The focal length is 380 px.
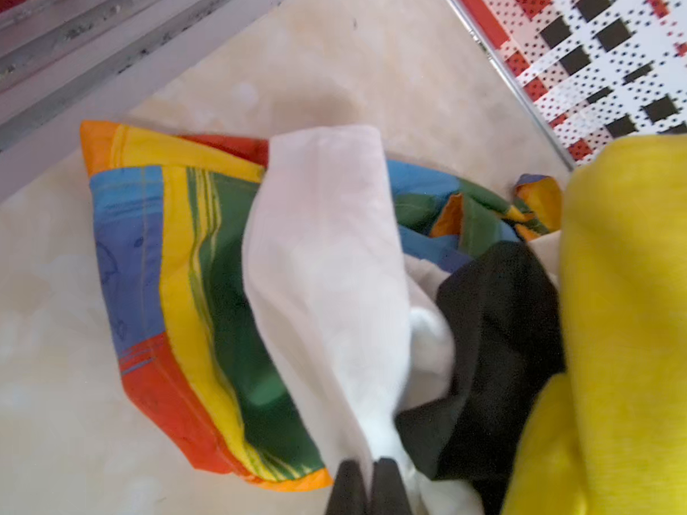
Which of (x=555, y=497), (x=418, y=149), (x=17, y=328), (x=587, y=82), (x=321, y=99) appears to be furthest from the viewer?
(x=587, y=82)

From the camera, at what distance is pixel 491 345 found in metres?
0.17

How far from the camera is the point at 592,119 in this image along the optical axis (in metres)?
0.37

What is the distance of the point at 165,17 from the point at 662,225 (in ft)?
0.83

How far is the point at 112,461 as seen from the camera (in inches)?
6.01

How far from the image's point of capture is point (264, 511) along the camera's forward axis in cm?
17.3

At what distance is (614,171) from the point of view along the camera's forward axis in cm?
14.9

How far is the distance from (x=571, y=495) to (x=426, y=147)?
0.687ft

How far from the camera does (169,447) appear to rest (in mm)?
162

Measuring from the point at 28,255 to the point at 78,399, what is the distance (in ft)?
0.18

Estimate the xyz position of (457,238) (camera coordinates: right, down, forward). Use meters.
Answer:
(0.069, -0.010, 0.226)

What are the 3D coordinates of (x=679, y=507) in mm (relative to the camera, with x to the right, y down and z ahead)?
(92, 64, 99)

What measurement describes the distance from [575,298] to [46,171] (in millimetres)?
218

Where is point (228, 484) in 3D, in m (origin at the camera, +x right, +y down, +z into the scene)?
(-0.050, 0.093, 0.169)

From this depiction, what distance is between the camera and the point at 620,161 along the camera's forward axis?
149 millimetres

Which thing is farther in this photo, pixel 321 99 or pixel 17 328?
pixel 321 99

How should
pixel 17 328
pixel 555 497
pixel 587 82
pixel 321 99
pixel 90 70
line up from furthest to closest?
1. pixel 587 82
2. pixel 321 99
3. pixel 90 70
4. pixel 17 328
5. pixel 555 497

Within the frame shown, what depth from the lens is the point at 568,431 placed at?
0.14 metres

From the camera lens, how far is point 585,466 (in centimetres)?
11.9

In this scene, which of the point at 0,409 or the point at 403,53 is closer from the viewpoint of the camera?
the point at 0,409

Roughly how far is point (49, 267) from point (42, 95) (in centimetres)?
8.0

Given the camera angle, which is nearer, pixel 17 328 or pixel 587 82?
pixel 17 328

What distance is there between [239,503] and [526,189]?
27.9 cm
